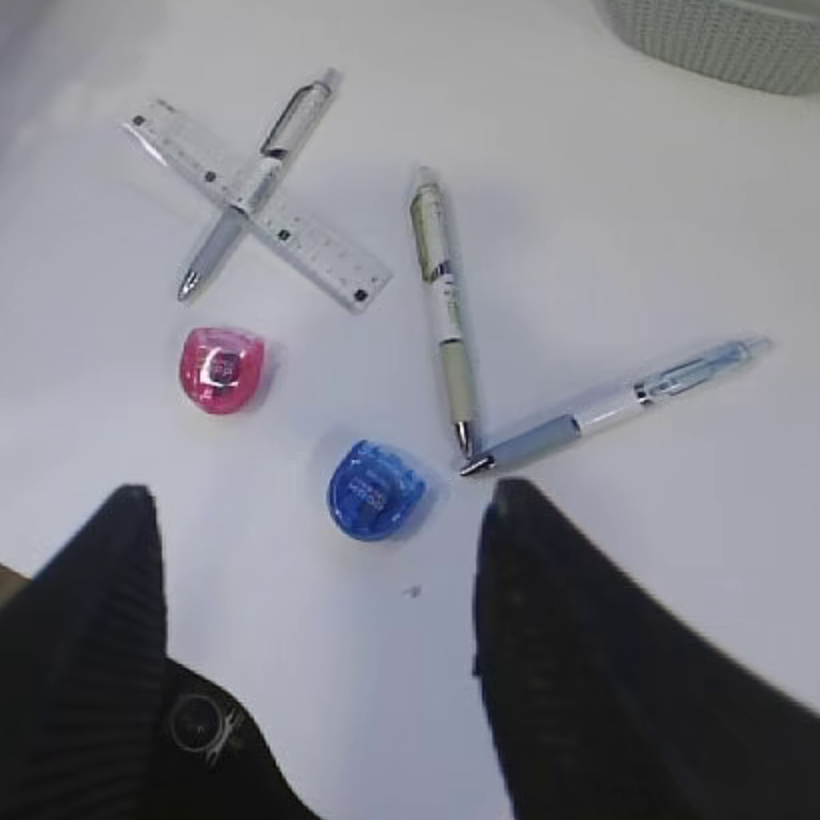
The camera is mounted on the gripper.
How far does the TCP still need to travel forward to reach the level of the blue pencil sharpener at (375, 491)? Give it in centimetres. ~25.7 cm.
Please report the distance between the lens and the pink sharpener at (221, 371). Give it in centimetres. ~46.0 cm.
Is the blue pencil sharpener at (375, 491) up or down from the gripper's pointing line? Down.
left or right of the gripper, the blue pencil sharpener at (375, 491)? Right.
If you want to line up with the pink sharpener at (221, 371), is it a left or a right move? Left.
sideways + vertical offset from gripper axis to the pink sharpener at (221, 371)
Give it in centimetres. 3.9 cm left / 14.6 cm down.
